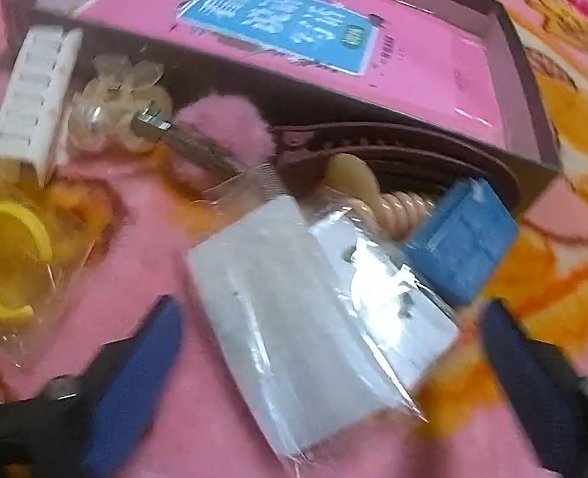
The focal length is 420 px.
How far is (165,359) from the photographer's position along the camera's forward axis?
0.339 ft

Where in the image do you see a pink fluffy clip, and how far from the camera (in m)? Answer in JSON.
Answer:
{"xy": [226, 126], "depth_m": 0.148}

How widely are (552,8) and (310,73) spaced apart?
48.6 cm

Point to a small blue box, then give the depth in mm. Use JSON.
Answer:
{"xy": [461, 242], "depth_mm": 140}

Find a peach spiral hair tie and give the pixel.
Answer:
(389, 208)

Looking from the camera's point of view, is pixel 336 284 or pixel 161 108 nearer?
pixel 336 284

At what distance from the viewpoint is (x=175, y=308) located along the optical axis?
11.1 cm

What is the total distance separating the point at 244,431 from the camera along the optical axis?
0.374 feet

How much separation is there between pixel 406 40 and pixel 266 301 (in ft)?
0.771

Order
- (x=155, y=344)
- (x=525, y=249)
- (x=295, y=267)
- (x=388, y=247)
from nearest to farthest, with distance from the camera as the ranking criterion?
(x=155, y=344) < (x=295, y=267) < (x=388, y=247) < (x=525, y=249)

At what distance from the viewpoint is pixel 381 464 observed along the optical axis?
0.115m

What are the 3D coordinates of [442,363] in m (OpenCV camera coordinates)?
(0.052, 0.046, 0.138)

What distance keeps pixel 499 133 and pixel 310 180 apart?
135 millimetres

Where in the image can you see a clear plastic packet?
[295,324]

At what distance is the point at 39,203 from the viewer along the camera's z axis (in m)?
0.142

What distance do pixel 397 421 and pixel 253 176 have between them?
0.313ft

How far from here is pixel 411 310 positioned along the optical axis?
0.442 feet

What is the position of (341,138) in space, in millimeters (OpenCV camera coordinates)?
(19, -39, 159)

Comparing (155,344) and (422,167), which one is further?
(422,167)

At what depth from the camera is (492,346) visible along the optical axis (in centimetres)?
10.4

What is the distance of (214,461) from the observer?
0.108 meters
